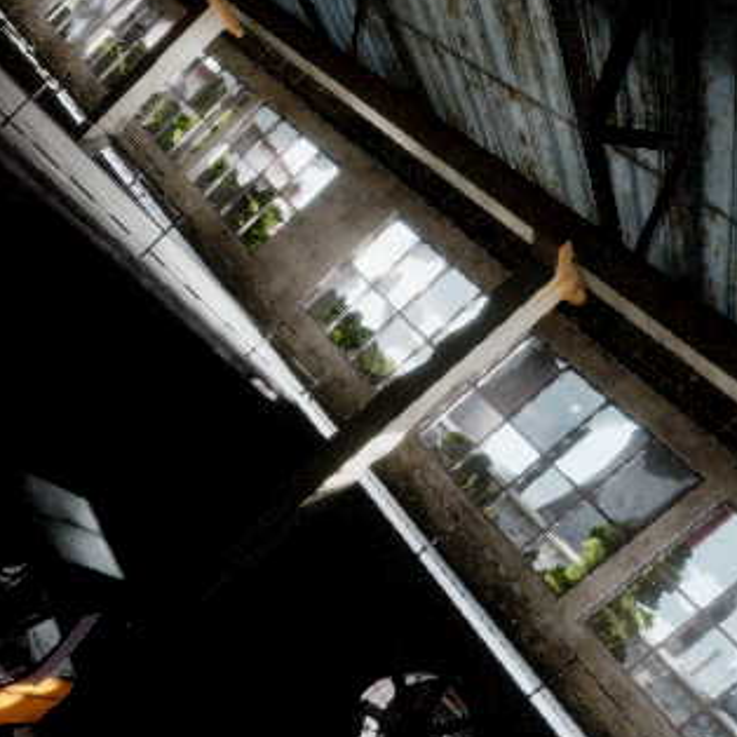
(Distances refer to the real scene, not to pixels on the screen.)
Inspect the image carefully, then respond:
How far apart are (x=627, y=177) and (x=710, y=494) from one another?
14.8 ft

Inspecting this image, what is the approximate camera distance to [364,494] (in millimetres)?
9698

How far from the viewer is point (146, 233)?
11006mm

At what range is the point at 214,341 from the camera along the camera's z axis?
9.47m

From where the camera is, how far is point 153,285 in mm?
8527

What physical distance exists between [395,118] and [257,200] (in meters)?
31.2

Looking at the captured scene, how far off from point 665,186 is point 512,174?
1.91 metres

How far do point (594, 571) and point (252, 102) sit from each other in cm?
1385

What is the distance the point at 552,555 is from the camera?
54397mm

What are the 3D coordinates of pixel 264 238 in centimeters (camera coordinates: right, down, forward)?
(-564, -655, 4132)

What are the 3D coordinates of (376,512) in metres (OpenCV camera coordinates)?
(0.10, 1.93, 9.62)

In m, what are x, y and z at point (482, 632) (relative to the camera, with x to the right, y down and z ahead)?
(1.34, 3.16, 8.56)

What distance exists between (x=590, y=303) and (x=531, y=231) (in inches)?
118

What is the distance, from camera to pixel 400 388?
9.58 m

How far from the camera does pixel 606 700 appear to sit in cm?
957

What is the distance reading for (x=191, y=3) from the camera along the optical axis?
72.6 feet

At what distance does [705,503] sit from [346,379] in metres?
6.39

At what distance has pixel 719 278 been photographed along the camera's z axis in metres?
10.9
